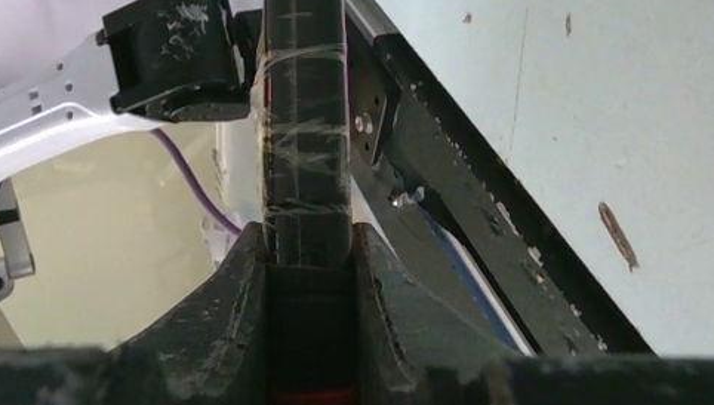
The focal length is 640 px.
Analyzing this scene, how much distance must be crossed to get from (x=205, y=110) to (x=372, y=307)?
13.26 inches

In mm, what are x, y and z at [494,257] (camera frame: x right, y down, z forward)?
(70, 28, 339)

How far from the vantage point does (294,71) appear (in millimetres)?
108

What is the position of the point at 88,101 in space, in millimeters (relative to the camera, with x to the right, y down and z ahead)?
(-176, -66, 402)

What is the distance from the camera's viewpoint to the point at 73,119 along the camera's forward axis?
409 millimetres

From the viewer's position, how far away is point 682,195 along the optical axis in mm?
226

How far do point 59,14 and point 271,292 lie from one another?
0.69 metres

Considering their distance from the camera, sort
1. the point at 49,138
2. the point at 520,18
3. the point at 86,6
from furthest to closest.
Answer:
1. the point at 86,6
2. the point at 49,138
3. the point at 520,18

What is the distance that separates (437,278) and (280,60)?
302 millimetres

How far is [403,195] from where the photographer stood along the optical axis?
0.40 m

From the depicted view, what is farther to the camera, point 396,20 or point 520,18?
point 396,20

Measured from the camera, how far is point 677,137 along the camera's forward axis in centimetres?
22.1

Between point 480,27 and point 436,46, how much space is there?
1.70 inches

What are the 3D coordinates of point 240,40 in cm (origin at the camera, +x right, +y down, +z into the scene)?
(-8.0, -11.0, 42.6)

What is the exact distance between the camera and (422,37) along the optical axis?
354mm

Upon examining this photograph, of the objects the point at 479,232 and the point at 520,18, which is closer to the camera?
the point at 520,18

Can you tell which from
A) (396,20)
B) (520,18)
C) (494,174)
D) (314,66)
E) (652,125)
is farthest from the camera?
(396,20)

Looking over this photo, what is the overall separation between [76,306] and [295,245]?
65.04 inches

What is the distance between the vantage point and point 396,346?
7.8cm

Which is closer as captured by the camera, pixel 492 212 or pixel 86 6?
pixel 492 212

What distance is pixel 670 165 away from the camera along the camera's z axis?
0.23 meters

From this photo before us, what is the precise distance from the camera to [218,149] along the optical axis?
95.8 centimetres
